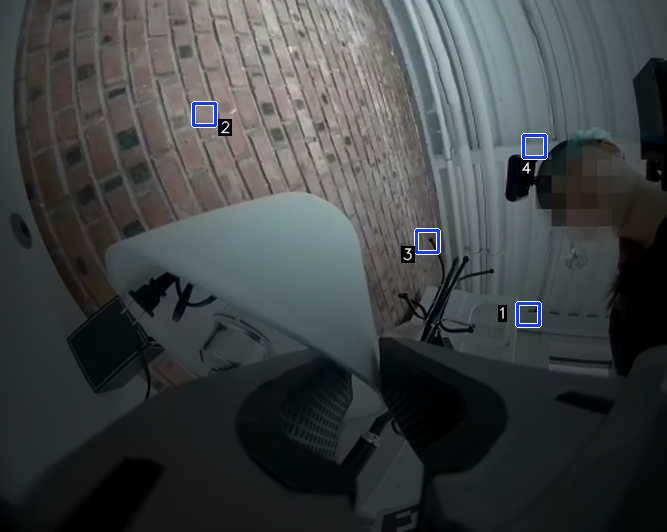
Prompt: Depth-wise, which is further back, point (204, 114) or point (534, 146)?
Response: point (534, 146)

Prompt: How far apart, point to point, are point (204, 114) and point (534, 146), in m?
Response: 1.805 m

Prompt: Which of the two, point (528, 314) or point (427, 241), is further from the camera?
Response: point (528, 314)

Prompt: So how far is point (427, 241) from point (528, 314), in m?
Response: 1.780 m

